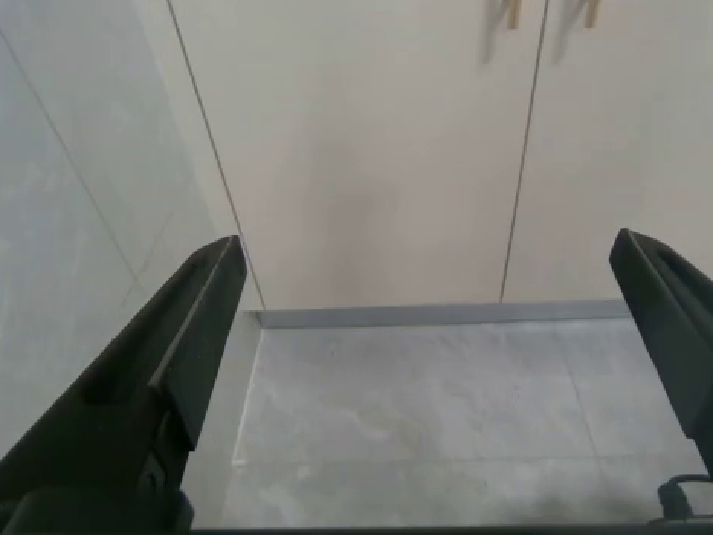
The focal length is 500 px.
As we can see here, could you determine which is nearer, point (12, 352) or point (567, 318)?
point (12, 352)

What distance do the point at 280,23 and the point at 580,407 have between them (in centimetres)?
71.1

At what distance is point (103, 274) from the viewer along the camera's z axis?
52.0 cm

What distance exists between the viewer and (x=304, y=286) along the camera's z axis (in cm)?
80.4

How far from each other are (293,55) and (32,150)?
0.270 m

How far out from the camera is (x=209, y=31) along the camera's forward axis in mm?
545

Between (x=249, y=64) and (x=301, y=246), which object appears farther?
(x=301, y=246)

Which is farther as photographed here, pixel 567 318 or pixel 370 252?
pixel 567 318

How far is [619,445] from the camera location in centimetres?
73.5

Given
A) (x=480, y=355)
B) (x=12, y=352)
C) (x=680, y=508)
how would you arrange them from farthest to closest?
(x=480, y=355)
(x=680, y=508)
(x=12, y=352)

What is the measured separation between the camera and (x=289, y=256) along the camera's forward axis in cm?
76.1

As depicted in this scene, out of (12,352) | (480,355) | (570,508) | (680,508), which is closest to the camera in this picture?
(12,352)

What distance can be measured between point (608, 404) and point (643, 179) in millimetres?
377

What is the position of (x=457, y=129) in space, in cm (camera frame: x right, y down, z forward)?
(12.4, -16.8, 60.1)

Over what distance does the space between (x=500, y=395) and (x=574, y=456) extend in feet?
0.484

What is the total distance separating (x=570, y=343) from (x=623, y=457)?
8.76 inches

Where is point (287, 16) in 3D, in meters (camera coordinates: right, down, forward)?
(-0.071, -0.263, 0.527)

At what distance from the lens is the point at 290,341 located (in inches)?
37.01

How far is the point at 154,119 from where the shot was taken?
0.602 meters

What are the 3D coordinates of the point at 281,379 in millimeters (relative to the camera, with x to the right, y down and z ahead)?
(-129, 196, 879)

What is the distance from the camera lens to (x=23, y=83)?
43.6cm

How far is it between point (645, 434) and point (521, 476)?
21.6 cm

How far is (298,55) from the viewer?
0.555 m
